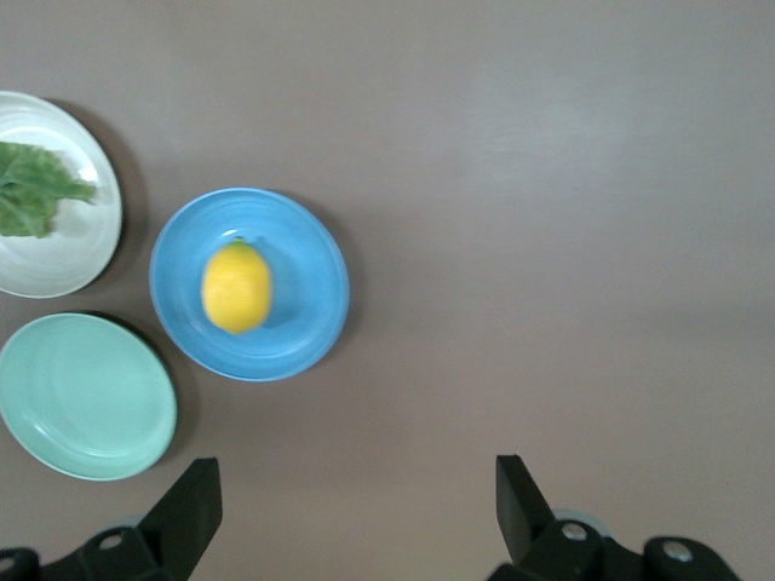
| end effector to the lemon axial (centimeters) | 27 |
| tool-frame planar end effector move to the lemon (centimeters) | left 13; up 3 |
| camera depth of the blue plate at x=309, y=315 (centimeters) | 49 |
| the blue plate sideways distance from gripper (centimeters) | left 7 |
